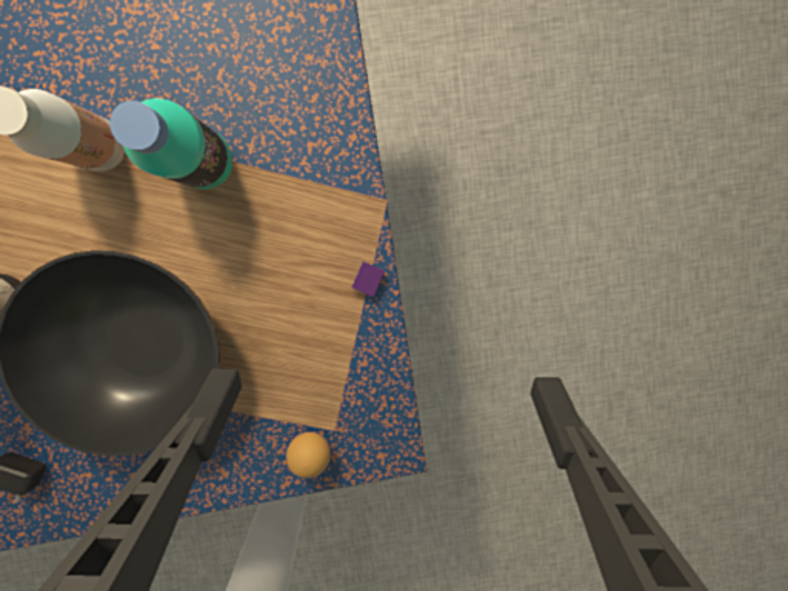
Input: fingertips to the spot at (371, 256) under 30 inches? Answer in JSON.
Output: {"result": true}
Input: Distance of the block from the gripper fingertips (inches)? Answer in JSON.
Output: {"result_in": 10.7}
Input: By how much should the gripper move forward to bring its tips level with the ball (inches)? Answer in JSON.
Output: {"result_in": 6.1}
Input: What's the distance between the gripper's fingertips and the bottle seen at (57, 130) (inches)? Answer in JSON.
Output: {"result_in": 12.9}
